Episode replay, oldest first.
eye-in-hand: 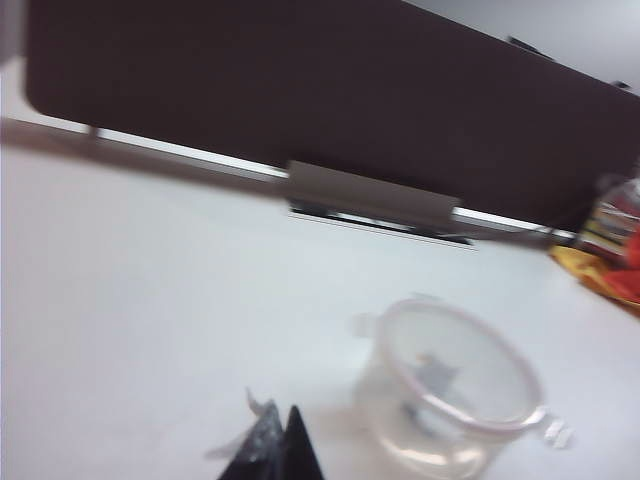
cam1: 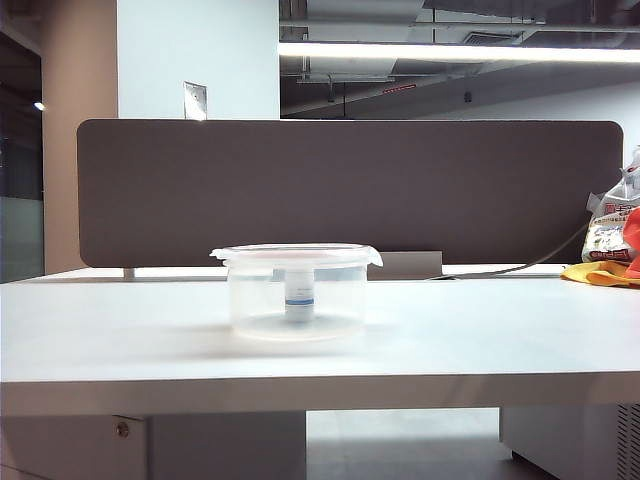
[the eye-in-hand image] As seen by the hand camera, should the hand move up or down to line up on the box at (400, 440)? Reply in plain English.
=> Down, toward the box at (400, 440).
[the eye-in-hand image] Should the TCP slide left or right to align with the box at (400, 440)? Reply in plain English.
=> My answer: right.
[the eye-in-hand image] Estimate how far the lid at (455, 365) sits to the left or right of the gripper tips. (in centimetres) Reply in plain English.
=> 12.3cm right, roughly.
